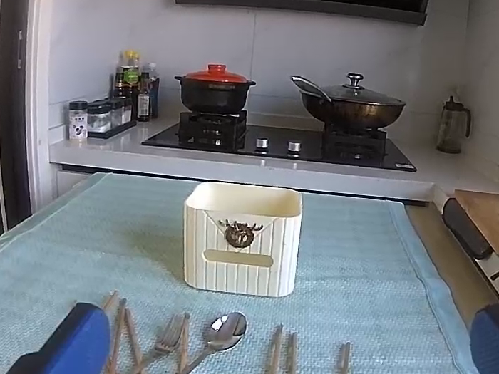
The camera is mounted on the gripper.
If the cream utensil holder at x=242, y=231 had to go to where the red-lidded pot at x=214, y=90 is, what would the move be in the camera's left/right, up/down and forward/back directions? 15.3 cm left, 32.0 cm up, 66.7 cm forward
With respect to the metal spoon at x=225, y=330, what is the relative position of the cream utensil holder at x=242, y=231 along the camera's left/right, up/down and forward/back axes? 1.3 cm right, 11.0 cm up, 8.2 cm forward
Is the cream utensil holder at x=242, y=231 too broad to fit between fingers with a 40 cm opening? No
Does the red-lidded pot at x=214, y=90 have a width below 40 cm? Yes
